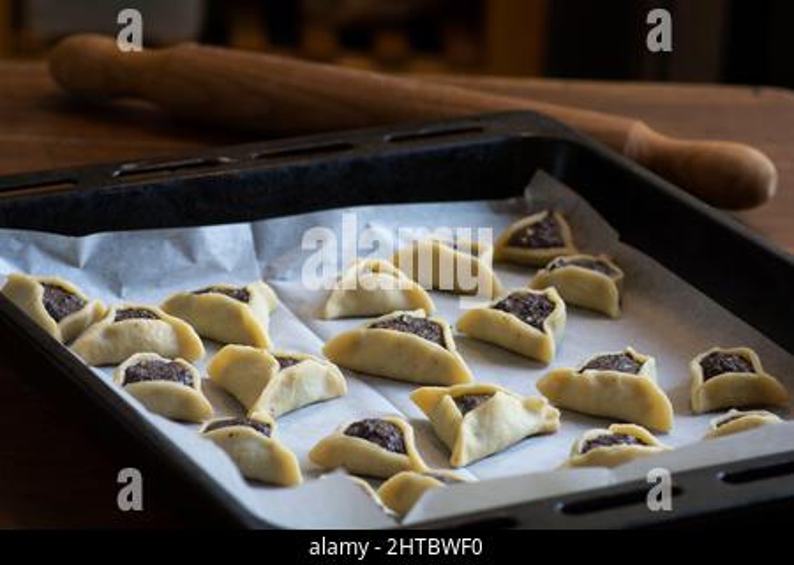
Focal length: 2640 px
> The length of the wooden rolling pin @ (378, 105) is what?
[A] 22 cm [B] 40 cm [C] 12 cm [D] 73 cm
B
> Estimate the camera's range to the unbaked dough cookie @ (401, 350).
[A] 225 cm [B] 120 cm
B
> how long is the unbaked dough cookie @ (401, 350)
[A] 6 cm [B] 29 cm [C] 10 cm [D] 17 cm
A
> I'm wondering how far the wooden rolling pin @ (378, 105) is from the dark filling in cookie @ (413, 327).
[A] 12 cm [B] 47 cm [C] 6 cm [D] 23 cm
D
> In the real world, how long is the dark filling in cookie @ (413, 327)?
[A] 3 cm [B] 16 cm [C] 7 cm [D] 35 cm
A
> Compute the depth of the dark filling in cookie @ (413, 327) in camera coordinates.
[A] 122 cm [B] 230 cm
A
